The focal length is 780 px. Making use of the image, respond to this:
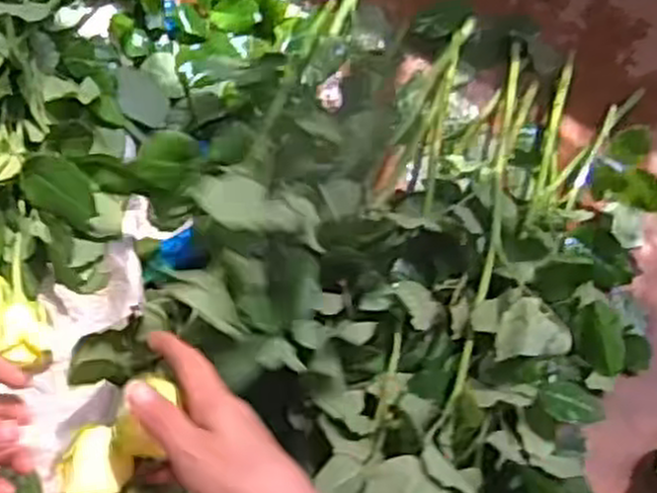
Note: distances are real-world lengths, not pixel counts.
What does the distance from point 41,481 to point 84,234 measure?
0.18 metres

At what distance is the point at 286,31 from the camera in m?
0.68

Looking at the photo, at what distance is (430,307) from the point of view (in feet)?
1.92

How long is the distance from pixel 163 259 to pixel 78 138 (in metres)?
0.11

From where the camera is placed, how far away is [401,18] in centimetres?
72.5

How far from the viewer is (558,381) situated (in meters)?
0.59

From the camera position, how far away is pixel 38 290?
526 millimetres

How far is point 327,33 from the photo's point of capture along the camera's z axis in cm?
65.8

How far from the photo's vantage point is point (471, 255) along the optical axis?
0.61 meters

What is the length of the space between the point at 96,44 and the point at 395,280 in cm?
28.8

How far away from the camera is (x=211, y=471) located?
1.190 feet

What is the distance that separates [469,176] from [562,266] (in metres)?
0.11

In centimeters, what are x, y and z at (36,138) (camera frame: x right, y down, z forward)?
(-21.2, -7.9, 55.4)

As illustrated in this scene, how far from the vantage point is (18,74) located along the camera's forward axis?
0.55 metres

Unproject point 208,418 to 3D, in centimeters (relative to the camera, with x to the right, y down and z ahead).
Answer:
(-6.1, 8.7, 38.5)

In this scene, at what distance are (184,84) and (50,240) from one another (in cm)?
16.8

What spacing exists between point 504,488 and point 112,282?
0.31 metres

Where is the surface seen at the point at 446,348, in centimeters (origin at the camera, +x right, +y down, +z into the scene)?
(7.9, 7.4, 57.3)
